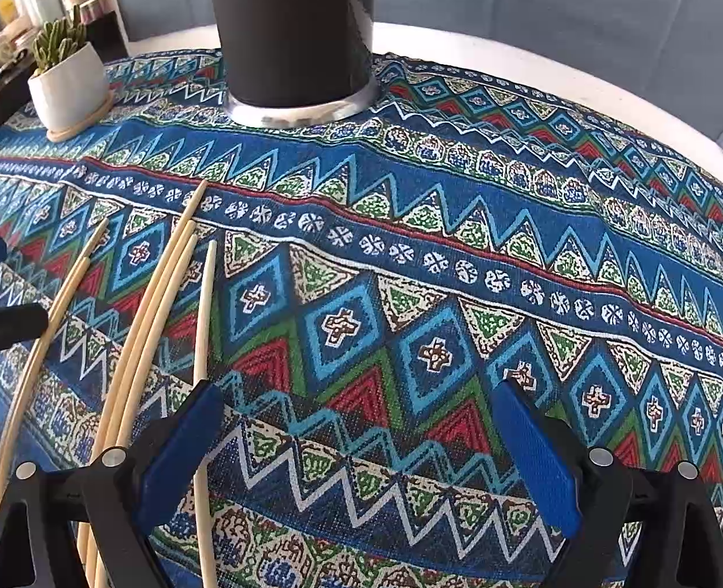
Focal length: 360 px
Operator: What is the Euclidean distance between the spot at pixel 456,437 and the spot at pixel 408,523 in centimetres? Answer in JSON.
Robot: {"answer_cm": 3.4}
Operator: What distance separates the spot at pixel 144,50 from the camera in centimetres? Answer in JSON.
Robot: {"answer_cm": 41.3}
Operator: distance from camera to the spot at pixel 408,523 in centimetres? Answer in JSON.
Robot: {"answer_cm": 9.6}
Operator: More than 40 cm between the camera and the spot at pixel 463,180? Answer in JSON.
Robot: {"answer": false}
